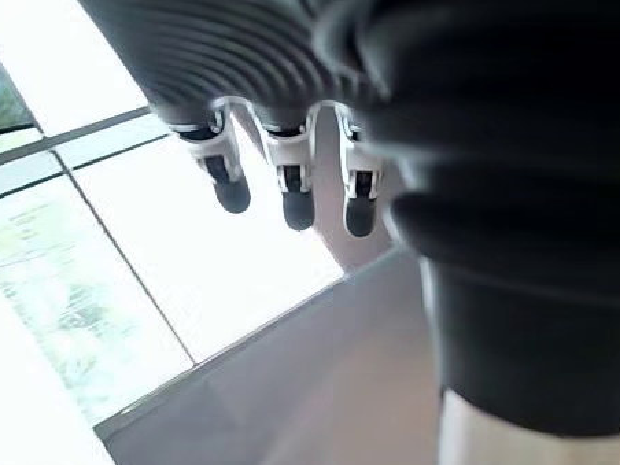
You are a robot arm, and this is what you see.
Which one's nearer, the spot at pixel <317, 55> or the spot at pixel <616, 207>?
Answer:
The spot at pixel <616, 207>.
Which one's nearer, the spot at pixel <294, 132> or the spot at pixel <527, 180>?
Answer:
The spot at pixel <527, 180>.
Which one's nearer, the spot at pixel <443, 259> or the spot at pixel <174, 82>?
Answer:
The spot at pixel <443, 259>.
what is distance between the spot at pixel <527, 180> and the spot at pixel <294, 132>
Answer:
About 11.0 cm.
Find the distance between the spot at pixel <524, 184> and the camera.
Answer:
About 4.8 cm.
How far is the spot at pixel <616, 207> away from the spot at pixel <174, 82>?
Answer:
About 8.5 cm.
